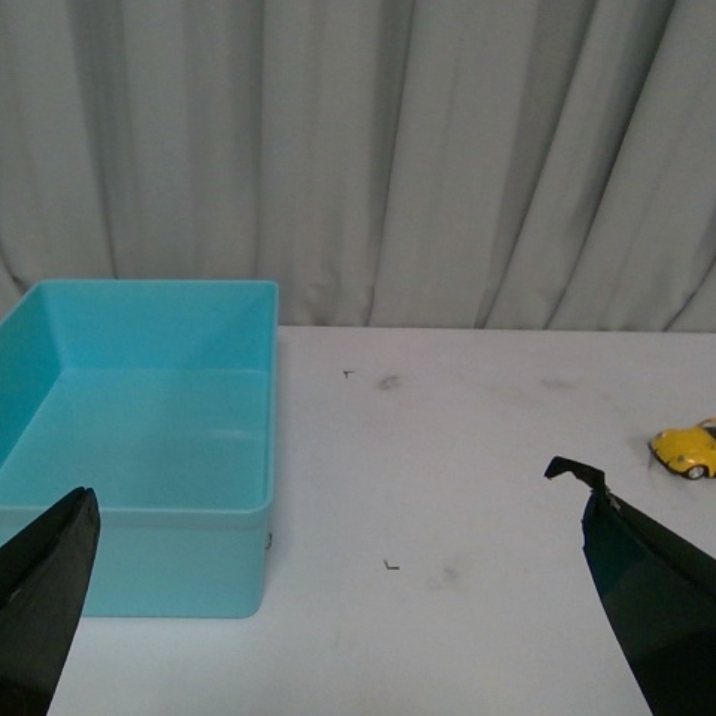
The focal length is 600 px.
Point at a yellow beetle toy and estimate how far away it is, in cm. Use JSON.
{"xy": [704, 445], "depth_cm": 47.3}
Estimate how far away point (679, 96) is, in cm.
55.1
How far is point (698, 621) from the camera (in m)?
0.075
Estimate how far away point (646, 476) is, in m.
0.495
